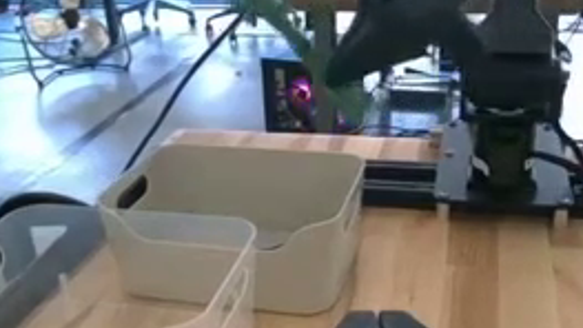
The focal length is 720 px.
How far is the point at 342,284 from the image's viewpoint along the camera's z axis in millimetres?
568

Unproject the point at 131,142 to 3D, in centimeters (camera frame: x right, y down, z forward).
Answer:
(-69.5, -8.6, 319.0)

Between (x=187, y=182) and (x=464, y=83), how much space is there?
26.4 centimetres

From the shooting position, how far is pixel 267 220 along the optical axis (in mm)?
642

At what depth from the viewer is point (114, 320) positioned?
0.544m

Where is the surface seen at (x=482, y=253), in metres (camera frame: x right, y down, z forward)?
(0.163, 0.077, 0.603)

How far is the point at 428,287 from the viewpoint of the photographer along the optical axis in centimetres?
56.1

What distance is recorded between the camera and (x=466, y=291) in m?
0.554

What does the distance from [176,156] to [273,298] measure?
18.1 centimetres

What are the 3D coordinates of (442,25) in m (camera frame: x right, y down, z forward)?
(0.095, -0.086, 0.458)

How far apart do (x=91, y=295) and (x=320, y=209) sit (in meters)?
0.203

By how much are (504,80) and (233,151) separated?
24.3 centimetres

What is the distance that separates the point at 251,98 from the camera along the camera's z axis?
11.446ft

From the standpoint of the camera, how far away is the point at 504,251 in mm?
605

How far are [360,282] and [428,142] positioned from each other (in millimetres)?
288

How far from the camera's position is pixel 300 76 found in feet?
8.508

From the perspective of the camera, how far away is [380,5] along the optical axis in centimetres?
46.9
